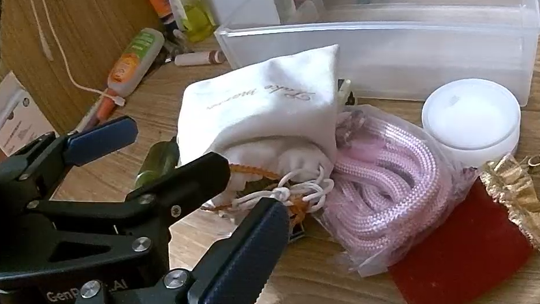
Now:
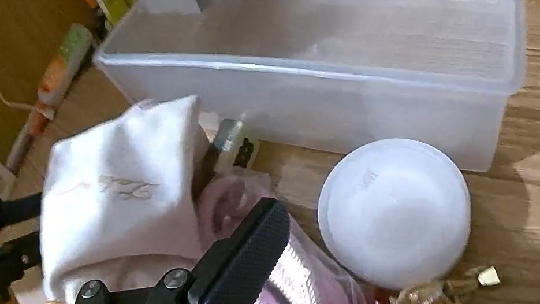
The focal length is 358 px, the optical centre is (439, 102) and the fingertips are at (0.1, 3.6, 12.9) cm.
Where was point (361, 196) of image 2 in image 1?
[449, 109]
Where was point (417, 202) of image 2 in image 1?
[486, 110]
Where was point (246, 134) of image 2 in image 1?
[352, 89]
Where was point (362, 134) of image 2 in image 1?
[439, 81]
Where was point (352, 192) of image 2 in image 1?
[443, 108]
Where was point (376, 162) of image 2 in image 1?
[455, 92]
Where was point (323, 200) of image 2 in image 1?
[425, 114]
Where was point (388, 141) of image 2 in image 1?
[461, 81]
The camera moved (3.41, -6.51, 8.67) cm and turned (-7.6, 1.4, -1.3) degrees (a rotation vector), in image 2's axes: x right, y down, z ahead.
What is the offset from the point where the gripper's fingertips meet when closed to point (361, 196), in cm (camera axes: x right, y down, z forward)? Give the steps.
In image 1: (449, 109)
Lens distortion: small
Without the rotation = (449, 109) rotated by (7.6, -1.4, 1.3) degrees = (441, 61)
Parallax in y = 61 − 196 = -135 px
Pixels from centre = 61 − 102 = -41 px
Depth = (focal length × move down − pixels from centre × move ahead) ÷ parallax = (358 × (-6.51) − (-41) × 8.67) ÷ (-135) = (-2330.58 − (-355.47)) ÷ (-135) = -1975.11 ÷ (-135) = 14.6 cm
Right of the camera ≈ -3.3 cm
Down from the camera ≈ 4.0 cm
Offset = (right, down, depth) − fingertips = (-3.3, 4.0, 14.6) − (0.1, 3.6, 12.9) = (-3.4, 0.4, 1.7) cm
If I closed now, would that point be between the fingertips? no
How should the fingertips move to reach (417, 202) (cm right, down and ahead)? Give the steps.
In image 1: (486, 110)
Lens distortion: small
Without the rotation = (486, 110) rotated by (7.6, -1.4, 1.3) degrees = (478, 63)
Parallax in y = 63 − 202 = -139 px
Pixels from centre = 63 − 102 = -39 px
Depth = (focal length × move down − pixels from centre × move ahead) ÷ parallax = (358 × (-6.51) − (-39) × 8.67) ÷ (-139) = (-2330.58 − (-338.13)) ÷ (-139) = -1992.45 ÷ (-139) = 14.3 cm
Right of the camera = (x − centre x) × depth ÷ focal length = (417 − 439) × 14.3 ÷ 358 = -0.9 cm
Down from the camera = (y − centre y) × depth ÷ focal length = (202 − 102) × 14.3 ÷ 358 = 4.0 cm
Offset = (right, down, depth) − fingertips = (-0.9, 4.0, 14.3) − (0.1, 3.6, 12.9) = (-1.0, 0.4, 1.4) cm
If I closed now, would that point be between the fingertips? maybe
